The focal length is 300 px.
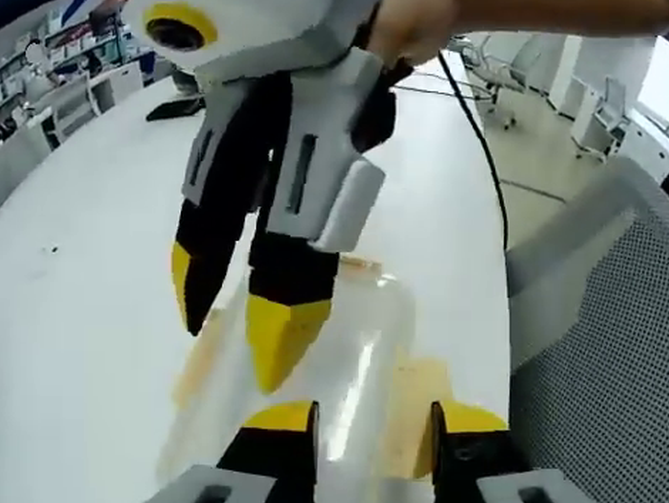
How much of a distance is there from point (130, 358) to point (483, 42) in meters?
4.09

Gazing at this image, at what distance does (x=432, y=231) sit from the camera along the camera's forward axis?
12.28 inches

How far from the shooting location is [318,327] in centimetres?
11.2

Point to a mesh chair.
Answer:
(638,395)

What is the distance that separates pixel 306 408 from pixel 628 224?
0.26m

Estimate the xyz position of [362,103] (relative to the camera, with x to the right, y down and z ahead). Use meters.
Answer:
(0.007, -0.047, 0.087)

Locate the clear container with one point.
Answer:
(339, 366)

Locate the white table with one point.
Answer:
(54,324)

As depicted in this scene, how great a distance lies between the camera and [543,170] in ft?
6.56

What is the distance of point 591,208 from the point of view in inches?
7.45

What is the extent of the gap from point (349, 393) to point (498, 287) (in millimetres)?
176

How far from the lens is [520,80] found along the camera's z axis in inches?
82.22

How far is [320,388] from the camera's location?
7.93 inches

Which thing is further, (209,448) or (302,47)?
(209,448)

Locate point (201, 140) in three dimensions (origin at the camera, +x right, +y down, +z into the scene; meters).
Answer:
(-0.065, -0.053, 0.128)

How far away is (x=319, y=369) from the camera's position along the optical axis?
21.1cm

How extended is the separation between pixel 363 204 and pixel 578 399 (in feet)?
0.72

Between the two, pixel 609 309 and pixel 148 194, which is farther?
pixel 148 194

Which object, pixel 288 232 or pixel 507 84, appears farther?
pixel 507 84

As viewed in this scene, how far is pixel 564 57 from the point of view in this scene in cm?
263.6
